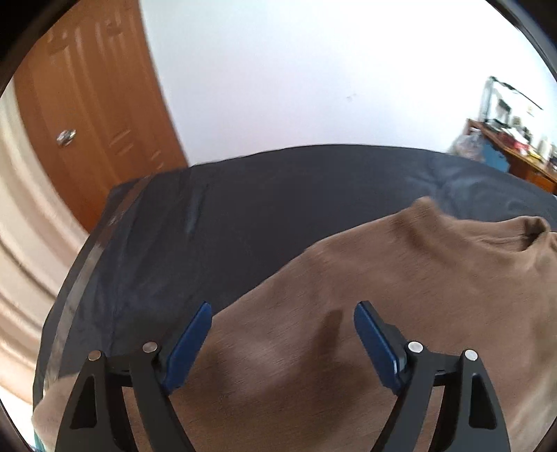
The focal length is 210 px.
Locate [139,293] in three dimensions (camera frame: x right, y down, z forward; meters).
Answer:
(-0.135, 0.048, 0.167)

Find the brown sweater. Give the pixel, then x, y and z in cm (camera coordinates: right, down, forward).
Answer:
(400, 296), at (7.5, 3.3, 11.6)

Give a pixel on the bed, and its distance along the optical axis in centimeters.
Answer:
(279, 209), 22.0 centimeters

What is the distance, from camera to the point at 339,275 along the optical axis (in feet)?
0.437

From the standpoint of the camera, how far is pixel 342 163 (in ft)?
0.878

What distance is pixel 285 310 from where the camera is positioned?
0.413 ft

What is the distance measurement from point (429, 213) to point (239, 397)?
18.6cm

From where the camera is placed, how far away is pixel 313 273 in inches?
5.40

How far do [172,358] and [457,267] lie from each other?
178mm

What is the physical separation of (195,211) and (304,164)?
154 millimetres

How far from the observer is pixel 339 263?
13.8 centimetres

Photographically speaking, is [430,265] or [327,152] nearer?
[430,265]

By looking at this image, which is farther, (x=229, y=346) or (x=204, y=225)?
(x=204, y=225)

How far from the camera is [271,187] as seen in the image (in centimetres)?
24.6

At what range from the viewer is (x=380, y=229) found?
148 mm

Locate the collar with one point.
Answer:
(536, 231)

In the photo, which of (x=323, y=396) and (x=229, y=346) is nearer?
(x=323, y=396)

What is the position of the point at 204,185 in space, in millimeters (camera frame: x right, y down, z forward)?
(-105, -78, 269)

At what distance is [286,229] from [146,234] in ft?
0.561

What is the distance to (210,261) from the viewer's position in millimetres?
184

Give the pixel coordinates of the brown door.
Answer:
[87,104]
